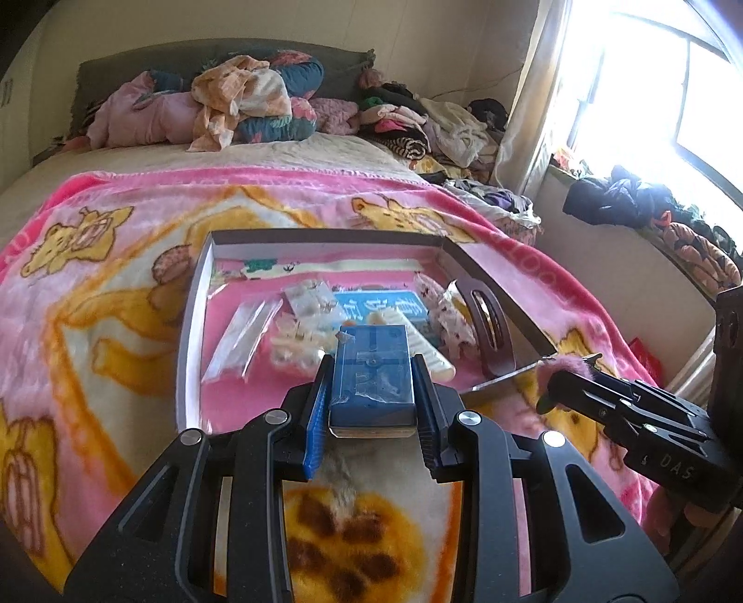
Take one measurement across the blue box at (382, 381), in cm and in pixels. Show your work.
Physical size ≈ 2.8 cm
Edge pixels: (333, 381), (412, 381)
Apparent size = 412 - 333 = 79 px
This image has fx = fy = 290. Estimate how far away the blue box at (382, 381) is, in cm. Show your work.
Depth = focal length × physical size / apparent size = 290 × 2.8 / 79 = 10.3 cm
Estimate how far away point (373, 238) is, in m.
0.35
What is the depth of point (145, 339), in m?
0.18
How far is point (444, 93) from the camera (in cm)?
186.0
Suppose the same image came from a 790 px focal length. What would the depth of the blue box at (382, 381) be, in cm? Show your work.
Depth = focal length × physical size / apparent size = 790 × 2.8 / 79 = 28.0 cm
